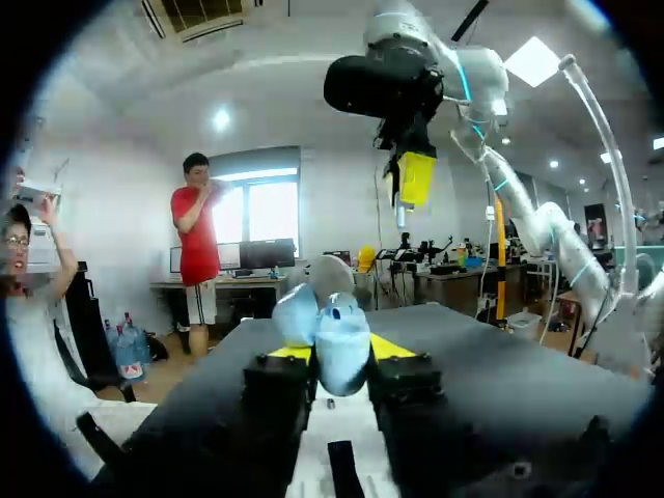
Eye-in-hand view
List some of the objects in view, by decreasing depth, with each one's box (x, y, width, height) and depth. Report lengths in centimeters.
- black computer monitor: [240, 239, 55, 31]; 239.5 cm
- black computer monitor: [170, 247, 12, 26]; 220.6 cm
- wooden desk: [150, 275, 136, 27]; 199.9 cm
- wooden desk: [414, 265, 110, 52]; 142.7 cm

